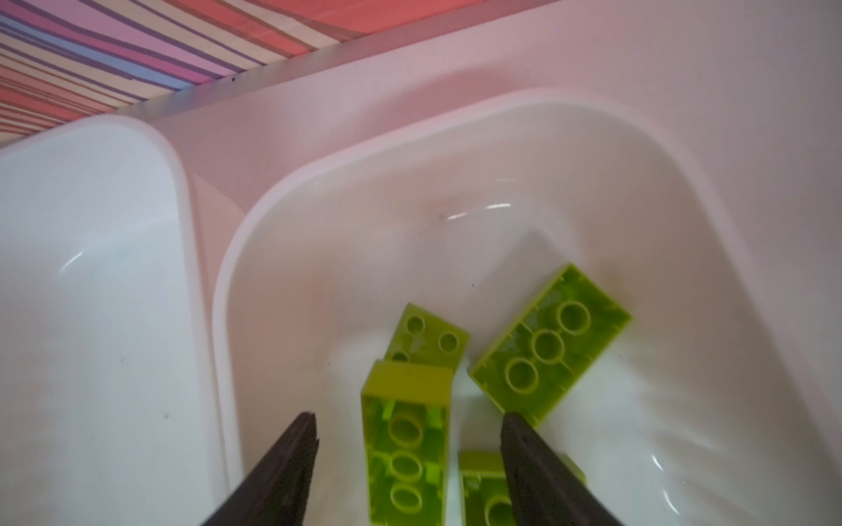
[request] How much should the hand move up or down, in its own frame, to line up with the lime green lego at (407,436)?
[reply] 0.6 inches down.
[request] How far does the camera sit from the lime green lego at (407,436)?
[reply] 4.2 inches.
